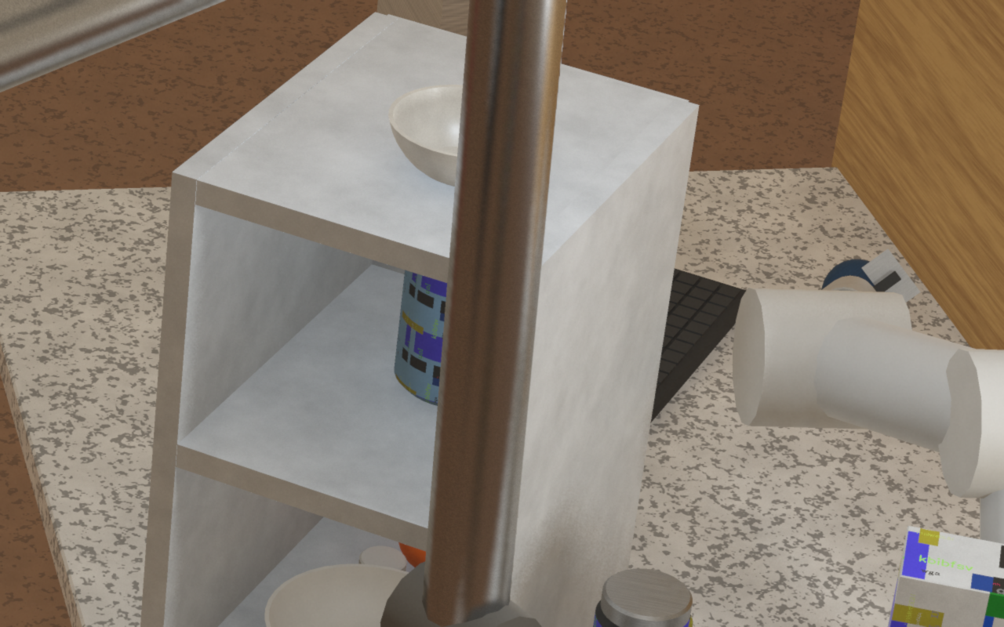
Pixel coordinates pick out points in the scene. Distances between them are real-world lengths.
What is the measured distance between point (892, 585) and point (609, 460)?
0.322 meters

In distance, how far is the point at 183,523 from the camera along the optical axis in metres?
2.331

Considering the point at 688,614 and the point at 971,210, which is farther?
the point at 971,210

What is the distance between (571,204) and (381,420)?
0.227 m

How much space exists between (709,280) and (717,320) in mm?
63

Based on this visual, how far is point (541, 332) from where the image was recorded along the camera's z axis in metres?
2.174

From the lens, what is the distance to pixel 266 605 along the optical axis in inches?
97.50

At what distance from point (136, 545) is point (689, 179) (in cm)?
81.9

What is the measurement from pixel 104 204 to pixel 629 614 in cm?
89.1

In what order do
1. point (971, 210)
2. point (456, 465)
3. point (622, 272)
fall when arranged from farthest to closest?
point (971, 210), point (622, 272), point (456, 465)

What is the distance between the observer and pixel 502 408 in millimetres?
2054

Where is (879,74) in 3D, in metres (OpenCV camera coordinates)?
(0.342, -0.217, 3.127)

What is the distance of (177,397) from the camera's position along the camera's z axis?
2263mm

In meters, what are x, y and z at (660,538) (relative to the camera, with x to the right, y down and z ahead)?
(0.121, 0.172, 2.643)

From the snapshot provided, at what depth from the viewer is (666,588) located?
231.9cm

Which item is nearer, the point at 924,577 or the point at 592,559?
the point at 924,577

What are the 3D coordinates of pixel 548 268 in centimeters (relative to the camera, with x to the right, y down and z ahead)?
(2.9, -2.8, 214.9)

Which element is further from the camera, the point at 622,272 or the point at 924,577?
the point at 622,272

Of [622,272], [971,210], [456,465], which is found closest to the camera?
[456,465]

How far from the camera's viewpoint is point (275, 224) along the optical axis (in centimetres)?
217.4

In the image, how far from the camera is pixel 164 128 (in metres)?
4.925

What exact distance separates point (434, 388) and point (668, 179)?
213mm

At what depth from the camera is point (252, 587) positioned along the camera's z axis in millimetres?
2488
